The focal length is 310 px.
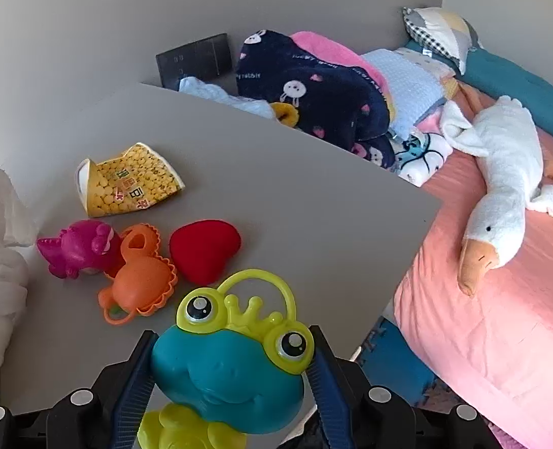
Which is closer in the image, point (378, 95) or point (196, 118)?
point (196, 118)

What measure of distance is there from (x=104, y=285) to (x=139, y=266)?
48 mm

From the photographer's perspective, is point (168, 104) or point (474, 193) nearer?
point (168, 104)

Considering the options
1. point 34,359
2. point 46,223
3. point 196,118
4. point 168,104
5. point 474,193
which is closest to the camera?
point 34,359

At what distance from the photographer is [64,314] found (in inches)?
6.91

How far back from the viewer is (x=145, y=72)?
1.526 feet

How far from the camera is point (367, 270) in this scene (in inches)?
8.30

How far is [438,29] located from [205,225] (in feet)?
5.46

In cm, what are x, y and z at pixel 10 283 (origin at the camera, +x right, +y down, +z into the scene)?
(-18.7, 3.7, 15.7)

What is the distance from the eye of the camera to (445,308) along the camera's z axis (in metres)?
0.64

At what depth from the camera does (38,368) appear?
0.15 meters

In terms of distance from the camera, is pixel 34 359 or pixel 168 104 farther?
pixel 168 104

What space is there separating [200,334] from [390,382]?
0.93 m

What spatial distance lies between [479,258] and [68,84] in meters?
0.79

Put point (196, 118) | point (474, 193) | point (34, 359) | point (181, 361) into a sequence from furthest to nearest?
point (474, 193), point (196, 118), point (34, 359), point (181, 361)

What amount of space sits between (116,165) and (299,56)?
0.40 m

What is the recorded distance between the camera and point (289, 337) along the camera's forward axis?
9.7cm

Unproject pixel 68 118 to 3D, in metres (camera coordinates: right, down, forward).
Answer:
(-0.316, -0.179, 0.389)

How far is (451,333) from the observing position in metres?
0.66

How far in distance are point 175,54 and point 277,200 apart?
0.42m

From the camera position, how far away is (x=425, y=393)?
0.79 meters

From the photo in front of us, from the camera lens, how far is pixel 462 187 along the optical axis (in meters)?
0.70

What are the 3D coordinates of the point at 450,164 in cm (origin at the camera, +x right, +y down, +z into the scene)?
(48.7, -17.5, 76.0)
